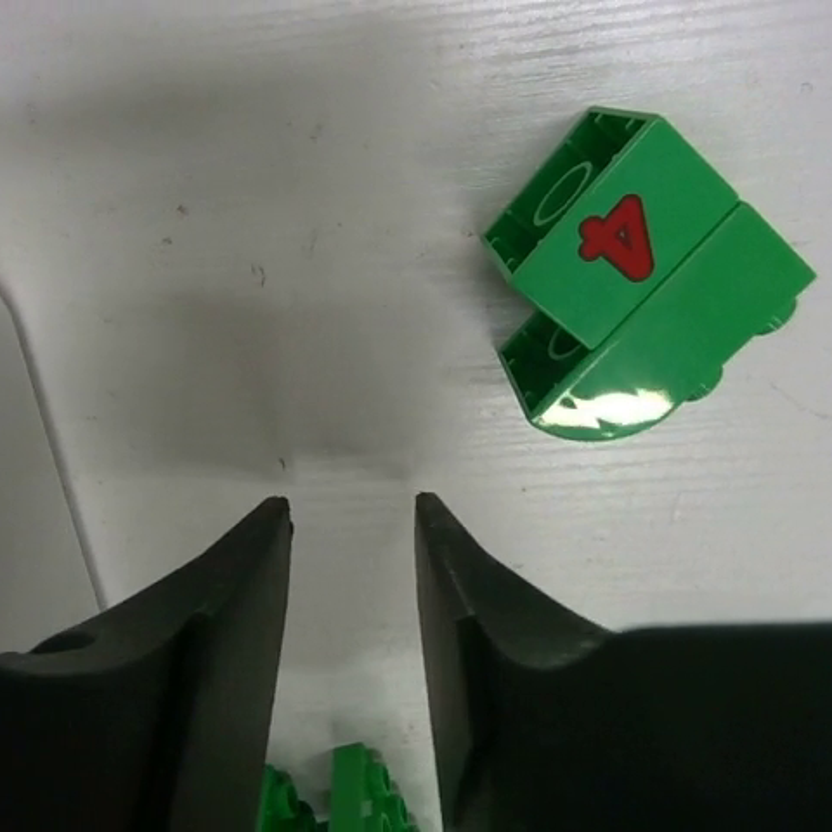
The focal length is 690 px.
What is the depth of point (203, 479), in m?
0.160
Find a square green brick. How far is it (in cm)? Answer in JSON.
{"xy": [624, 165], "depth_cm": 9.6}
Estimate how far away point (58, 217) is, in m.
0.133
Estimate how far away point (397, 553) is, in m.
0.170
